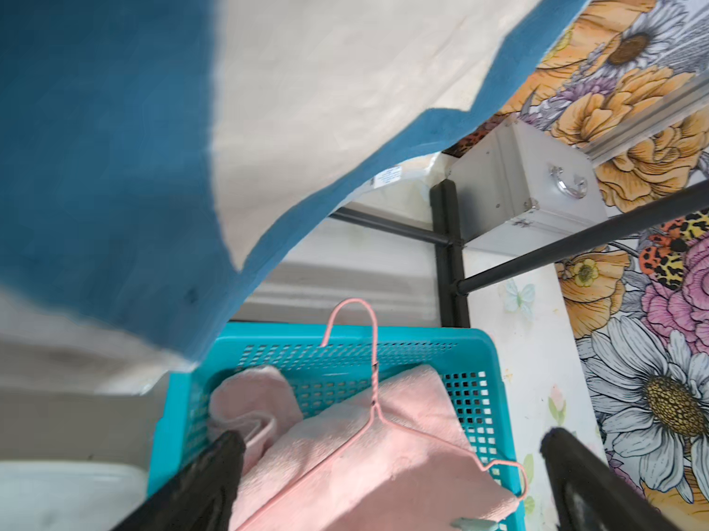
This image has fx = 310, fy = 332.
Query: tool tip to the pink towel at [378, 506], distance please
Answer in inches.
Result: Roughly 11 inches
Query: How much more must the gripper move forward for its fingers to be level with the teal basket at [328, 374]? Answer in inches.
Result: Roughly 9 inches
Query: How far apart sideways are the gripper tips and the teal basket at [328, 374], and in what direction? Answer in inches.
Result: 3 inches to the left
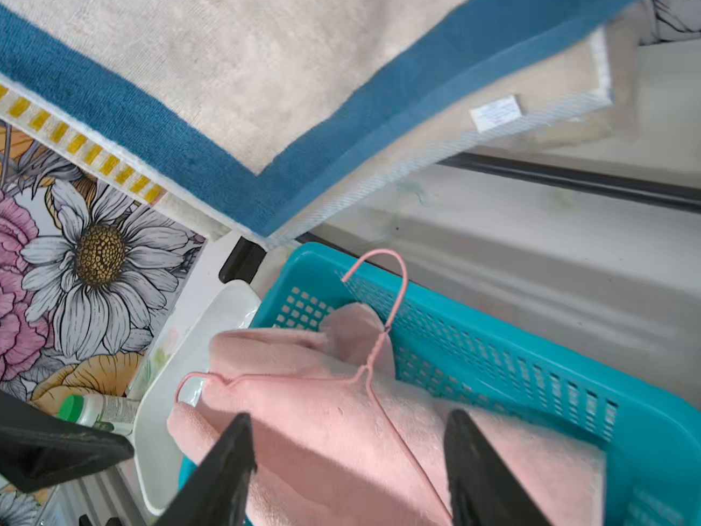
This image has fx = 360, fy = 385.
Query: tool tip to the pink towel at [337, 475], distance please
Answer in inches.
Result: Roughly 10 inches
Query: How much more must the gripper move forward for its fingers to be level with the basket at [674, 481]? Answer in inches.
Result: Roughly 2 inches
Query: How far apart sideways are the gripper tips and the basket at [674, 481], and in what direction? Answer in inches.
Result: 7 inches to the right
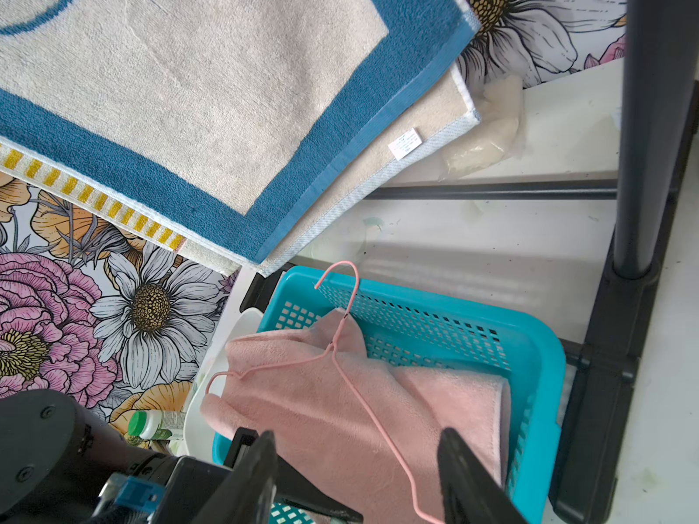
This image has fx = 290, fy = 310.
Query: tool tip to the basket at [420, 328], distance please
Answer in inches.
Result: Roughly 10 inches
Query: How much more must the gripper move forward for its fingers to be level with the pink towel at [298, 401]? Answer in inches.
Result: Roughly 7 inches
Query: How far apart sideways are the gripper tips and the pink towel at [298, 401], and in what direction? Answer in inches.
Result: 3 inches to the left
